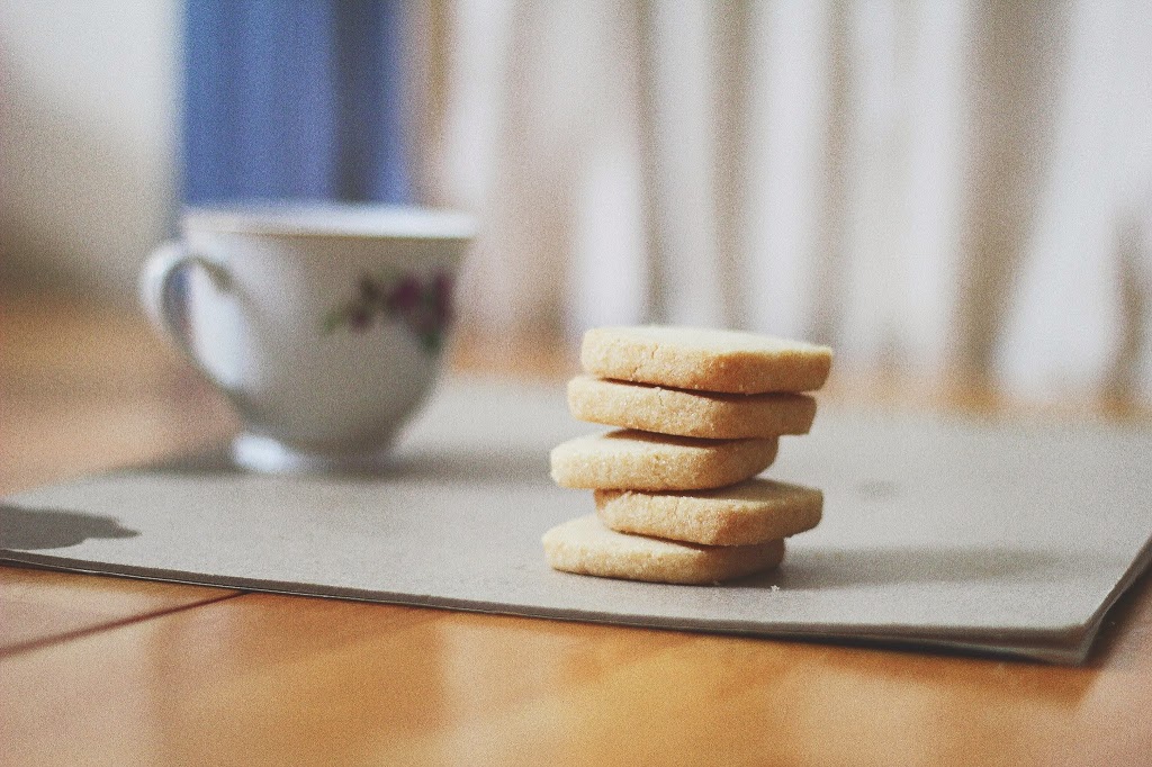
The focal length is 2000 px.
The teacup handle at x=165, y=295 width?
2.6 cm
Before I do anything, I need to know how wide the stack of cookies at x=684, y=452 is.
6.3 cm
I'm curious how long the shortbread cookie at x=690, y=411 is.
5.7 cm
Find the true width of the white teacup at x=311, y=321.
8.9 cm
